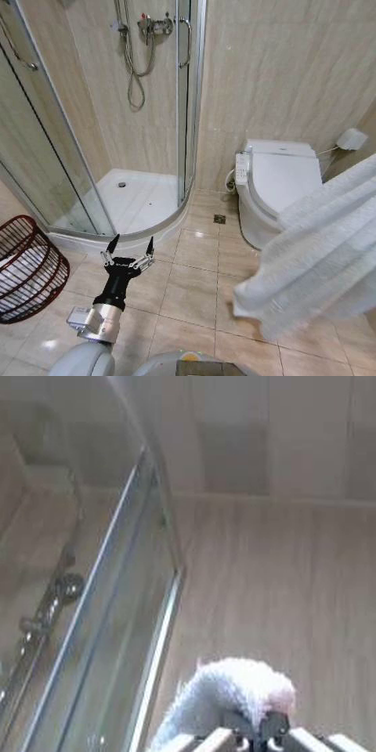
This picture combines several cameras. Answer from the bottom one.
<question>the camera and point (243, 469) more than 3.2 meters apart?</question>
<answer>no</answer>
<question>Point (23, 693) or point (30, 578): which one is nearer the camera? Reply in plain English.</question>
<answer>Point (23, 693) is closer.</answer>
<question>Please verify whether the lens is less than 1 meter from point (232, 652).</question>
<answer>no</answer>
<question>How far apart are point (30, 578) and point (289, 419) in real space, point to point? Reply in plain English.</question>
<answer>Somewhere around 1.16 meters.</answer>
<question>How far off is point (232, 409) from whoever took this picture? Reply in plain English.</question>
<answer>Estimated at 1.68 meters.</answer>
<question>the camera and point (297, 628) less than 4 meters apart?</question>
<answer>yes</answer>
